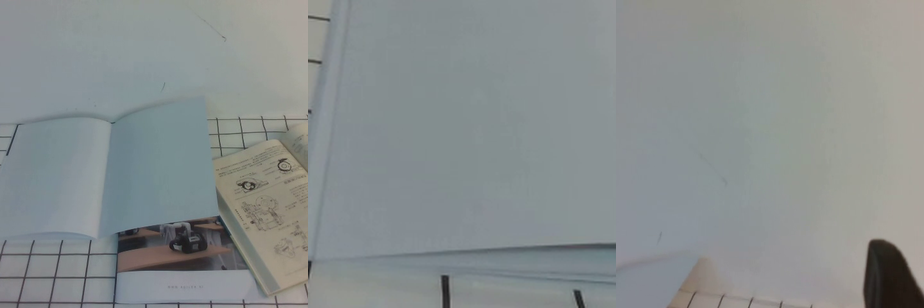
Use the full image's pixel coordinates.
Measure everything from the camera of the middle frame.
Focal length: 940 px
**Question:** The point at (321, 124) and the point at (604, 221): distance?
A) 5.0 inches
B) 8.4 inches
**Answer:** A) 5.0 inches

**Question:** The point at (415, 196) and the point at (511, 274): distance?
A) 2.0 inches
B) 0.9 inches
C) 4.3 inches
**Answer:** A) 2.0 inches

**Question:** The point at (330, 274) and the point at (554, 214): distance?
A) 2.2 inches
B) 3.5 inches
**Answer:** B) 3.5 inches

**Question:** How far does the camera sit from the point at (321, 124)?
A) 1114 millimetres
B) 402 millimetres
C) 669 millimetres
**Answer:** B) 402 millimetres

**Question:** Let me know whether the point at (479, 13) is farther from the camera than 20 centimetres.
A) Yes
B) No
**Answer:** A) Yes

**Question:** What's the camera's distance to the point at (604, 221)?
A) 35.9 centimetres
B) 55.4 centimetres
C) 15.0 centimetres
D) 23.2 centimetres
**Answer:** A) 35.9 centimetres

